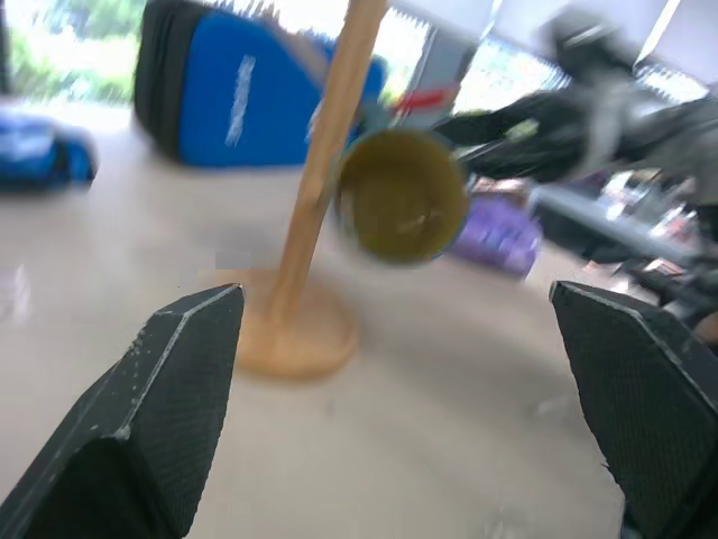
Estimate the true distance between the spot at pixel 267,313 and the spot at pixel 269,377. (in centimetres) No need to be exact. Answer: Roughly 5cm in a straight line.
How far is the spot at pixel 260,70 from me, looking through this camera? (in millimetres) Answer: I'd estimate 474mm.
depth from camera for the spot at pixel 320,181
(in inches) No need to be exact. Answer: Close to 10in.
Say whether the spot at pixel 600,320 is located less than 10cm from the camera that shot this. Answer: Yes
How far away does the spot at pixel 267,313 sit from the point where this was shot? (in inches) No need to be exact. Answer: About 12in from the camera.
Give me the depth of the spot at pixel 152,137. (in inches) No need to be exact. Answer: 20in.
